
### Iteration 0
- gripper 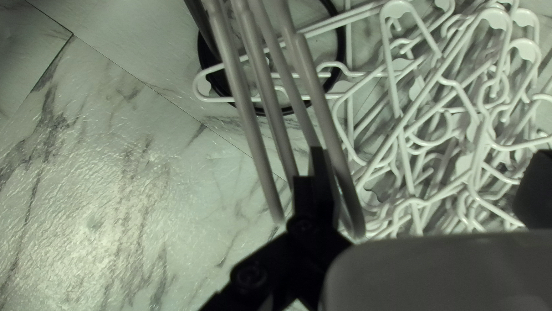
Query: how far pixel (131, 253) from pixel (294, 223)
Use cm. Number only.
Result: 31.0
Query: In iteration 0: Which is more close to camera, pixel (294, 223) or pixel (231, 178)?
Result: pixel (294, 223)

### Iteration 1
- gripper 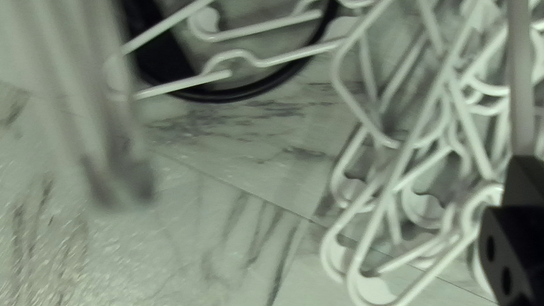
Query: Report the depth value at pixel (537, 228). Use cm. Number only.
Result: 13.4
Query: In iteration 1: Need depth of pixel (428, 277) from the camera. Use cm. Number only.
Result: 35.7
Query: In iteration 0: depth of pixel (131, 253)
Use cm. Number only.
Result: 36.2

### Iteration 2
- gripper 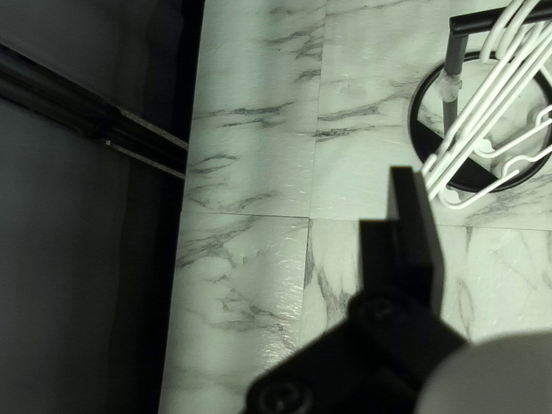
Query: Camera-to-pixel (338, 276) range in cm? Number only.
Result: 68.2
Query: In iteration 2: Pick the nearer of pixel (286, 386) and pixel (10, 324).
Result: pixel (286, 386)

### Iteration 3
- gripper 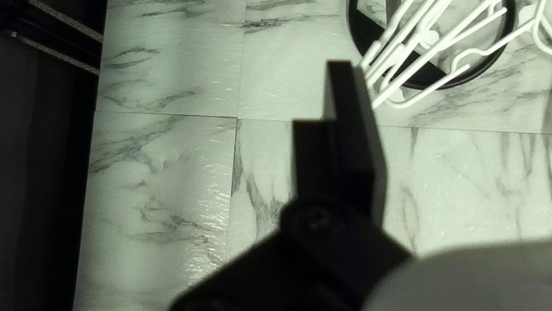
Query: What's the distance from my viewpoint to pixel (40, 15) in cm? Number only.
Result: 80.2
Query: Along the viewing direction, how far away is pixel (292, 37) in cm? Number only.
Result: 69.9
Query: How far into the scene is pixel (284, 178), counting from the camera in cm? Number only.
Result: 68.8
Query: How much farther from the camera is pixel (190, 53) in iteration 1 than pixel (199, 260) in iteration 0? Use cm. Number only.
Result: 5.8
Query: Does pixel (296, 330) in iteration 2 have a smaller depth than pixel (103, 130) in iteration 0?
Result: No
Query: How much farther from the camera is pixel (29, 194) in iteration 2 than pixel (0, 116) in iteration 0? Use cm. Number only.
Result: 30.0
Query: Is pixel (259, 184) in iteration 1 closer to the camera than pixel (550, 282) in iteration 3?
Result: No
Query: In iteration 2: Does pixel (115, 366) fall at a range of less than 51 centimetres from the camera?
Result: No
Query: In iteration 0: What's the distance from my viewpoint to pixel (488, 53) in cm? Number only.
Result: 37.3
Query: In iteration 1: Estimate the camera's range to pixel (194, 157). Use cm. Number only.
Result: 40.5
